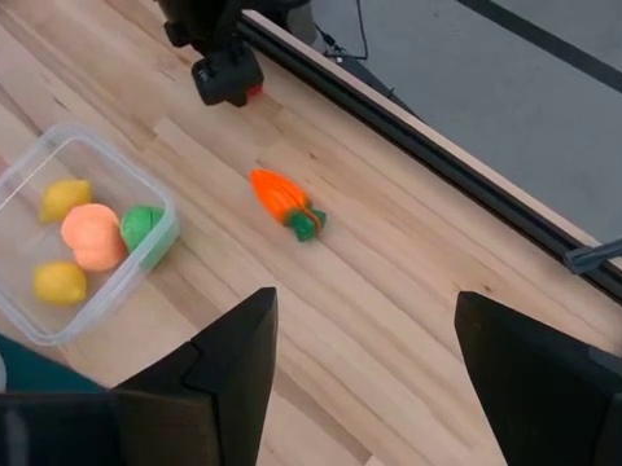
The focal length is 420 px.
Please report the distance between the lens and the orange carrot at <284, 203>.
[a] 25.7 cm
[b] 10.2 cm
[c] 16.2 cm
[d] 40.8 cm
d

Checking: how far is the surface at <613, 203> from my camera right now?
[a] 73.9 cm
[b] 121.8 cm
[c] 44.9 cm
b

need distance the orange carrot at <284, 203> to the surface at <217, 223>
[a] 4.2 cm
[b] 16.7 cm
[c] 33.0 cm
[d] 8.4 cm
d

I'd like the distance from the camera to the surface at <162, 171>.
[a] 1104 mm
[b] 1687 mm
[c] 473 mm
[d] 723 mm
c

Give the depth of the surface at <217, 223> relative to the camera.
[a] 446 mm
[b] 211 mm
a

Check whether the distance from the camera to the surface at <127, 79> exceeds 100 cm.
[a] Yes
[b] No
b

